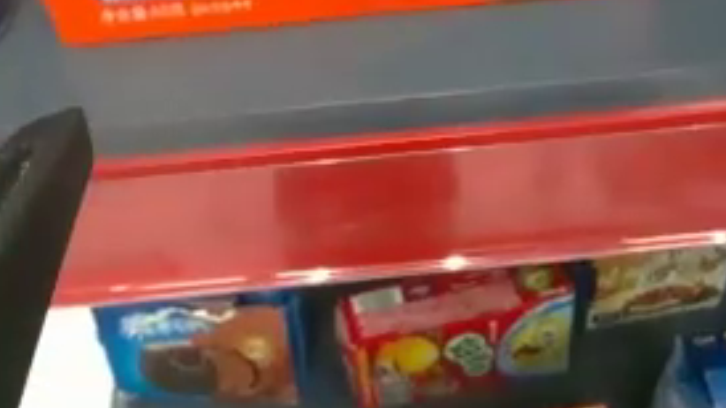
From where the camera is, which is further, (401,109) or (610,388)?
(610,388)

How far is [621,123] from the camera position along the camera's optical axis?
226 millimetres

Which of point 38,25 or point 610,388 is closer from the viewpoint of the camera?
point 38,25

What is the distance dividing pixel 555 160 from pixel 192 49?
105 mm

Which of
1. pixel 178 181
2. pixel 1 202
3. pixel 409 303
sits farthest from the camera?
pixel 409 303

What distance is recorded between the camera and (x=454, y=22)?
244 millimetres

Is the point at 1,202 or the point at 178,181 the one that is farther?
the point at 178,181

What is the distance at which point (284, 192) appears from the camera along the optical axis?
0.227 meters

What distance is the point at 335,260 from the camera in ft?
0.780

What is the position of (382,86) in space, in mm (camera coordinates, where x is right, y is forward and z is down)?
(5, 229, -31)

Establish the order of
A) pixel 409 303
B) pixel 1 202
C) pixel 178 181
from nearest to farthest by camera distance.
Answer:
pixel 1 202, pixel 178 181, pixel 409 303

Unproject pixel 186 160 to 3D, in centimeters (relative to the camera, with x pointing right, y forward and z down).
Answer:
(-4.5, 22.4, -1.1)

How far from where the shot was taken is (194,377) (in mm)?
594

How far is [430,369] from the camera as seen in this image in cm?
57.4

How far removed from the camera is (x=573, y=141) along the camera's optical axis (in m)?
0.225

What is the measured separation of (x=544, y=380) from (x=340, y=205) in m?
0.407

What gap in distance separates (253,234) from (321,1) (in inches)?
2.67

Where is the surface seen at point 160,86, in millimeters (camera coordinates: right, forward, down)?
(-55, 234, -32)

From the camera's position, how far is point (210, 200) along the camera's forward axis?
0.746ft

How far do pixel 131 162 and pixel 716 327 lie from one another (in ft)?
1.661

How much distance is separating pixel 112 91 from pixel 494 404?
0.422m

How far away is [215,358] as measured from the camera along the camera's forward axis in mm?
582

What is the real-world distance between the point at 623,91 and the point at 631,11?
0.030 metres
